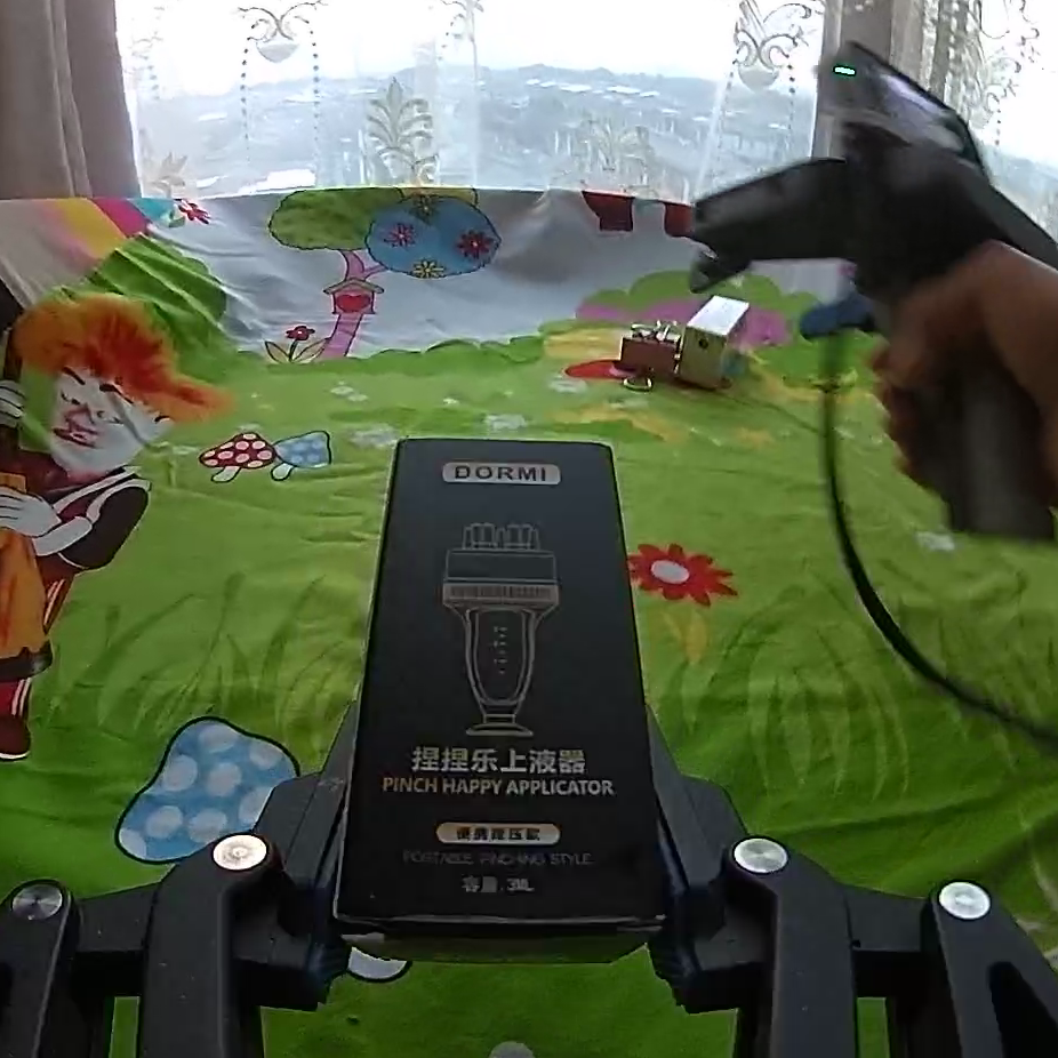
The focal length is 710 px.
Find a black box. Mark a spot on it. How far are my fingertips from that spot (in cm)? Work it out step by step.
Where the fingertips would meet: pixel (493, 714), depth ≈ 13.1 cm
Black box: pixel (504, 815), depth ≈ 8.3 cm
Forward = object depth - fingertip depth = 8.3 - 13.1 = -4.8 cm
Right of the fingertips ≈ 0.2 cm
Down from the fingertips ≈ 0.1 cm
Distance = √(forward² + right² + down²) = √((-4.8)² + 0.2² + 0.1²) = 4.8 cm
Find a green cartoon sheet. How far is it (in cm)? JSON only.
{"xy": [218, 382], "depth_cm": 38.0}
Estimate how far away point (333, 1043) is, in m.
0.12
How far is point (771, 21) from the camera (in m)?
0.44
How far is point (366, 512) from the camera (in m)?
0.28
